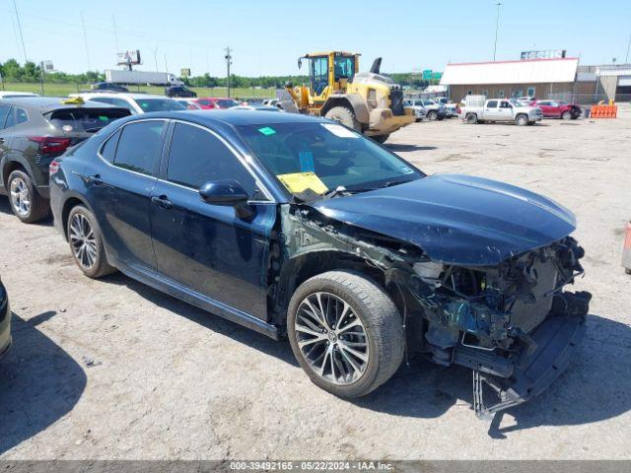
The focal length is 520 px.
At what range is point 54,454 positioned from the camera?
2.79 m

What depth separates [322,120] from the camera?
4.55 m

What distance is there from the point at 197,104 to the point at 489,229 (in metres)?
20.1

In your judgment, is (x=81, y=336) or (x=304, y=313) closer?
(x=304, y=313)

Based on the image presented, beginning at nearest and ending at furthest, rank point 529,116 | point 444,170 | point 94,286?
point 94,286, point 444,170, point 529,116

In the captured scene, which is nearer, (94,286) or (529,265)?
(529,265)

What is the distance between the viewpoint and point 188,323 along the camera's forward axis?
429 centimetres

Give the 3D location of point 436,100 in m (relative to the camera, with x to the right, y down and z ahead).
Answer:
(10.87, -12.28, 46.75)

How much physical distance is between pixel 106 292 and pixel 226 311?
1.79 metres

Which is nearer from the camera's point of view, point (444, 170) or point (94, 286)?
point (94, 286)

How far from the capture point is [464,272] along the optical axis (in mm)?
3035

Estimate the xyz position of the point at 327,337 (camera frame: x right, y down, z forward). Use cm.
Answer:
(8, 63, 324)

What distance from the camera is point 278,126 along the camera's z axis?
410cm

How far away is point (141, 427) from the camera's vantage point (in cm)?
301

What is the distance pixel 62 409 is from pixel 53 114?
5181 millimetres

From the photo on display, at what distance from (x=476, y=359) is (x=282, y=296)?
4.23ft

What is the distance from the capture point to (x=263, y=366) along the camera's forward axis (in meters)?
3.65

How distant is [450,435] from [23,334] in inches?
130

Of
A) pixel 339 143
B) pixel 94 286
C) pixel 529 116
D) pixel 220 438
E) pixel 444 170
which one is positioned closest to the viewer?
pixel 220 438

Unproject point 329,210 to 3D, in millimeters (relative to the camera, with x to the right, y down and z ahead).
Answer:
(88, -160, 3186)

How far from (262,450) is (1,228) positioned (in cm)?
605

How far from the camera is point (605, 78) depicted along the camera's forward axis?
6650 cm

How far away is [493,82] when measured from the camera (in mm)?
58750
